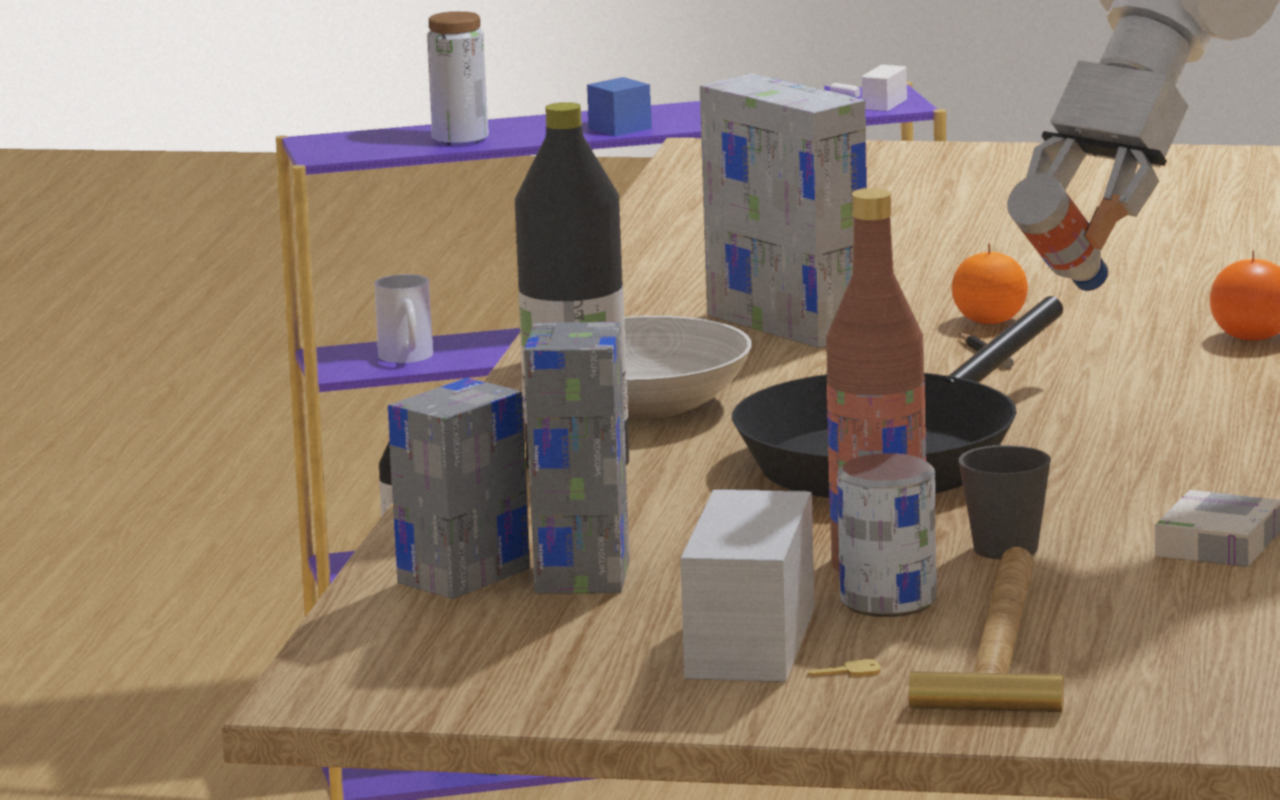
Q1. Quick one: depth of the hammer near <994, 658>?
A1. ~322 centimeters

Q2. please estimate depth for pixel <466, 567>
A2. ~346 centimeters

Q3. how far away is the box near <577, 457> from the camera in this shot
A3. ~342 centimeters

Q4. Let me know the depth of pixel <669, 232>.
A4. ~446 centimeters

Q5. From where the camera sits, does pixel <640, 254> lie nearer than the cup near <1005, 497>?
A5. no

Q6. From where this photo was taken, how far away is pixel <453, 523>?
A6. ~344 centimeters

Q7. How far does the box near <577, 457> sit from the cup near <1005, 497>?
A7. ~34 centimeters

